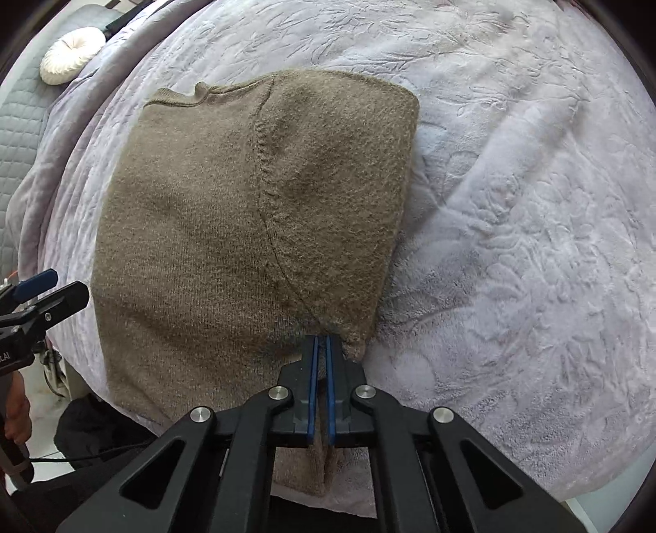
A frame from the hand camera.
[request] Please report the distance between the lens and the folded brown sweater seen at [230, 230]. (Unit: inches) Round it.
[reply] About 5 inches.
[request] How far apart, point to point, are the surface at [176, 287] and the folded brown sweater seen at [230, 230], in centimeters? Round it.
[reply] About 4 centimeters.
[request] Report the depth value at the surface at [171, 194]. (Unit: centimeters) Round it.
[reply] About 13 centimeters.
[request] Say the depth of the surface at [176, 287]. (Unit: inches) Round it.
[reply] About 5 inches.
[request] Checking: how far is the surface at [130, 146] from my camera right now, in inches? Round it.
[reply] About 5 inches.
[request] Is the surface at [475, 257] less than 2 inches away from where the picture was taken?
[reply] No.
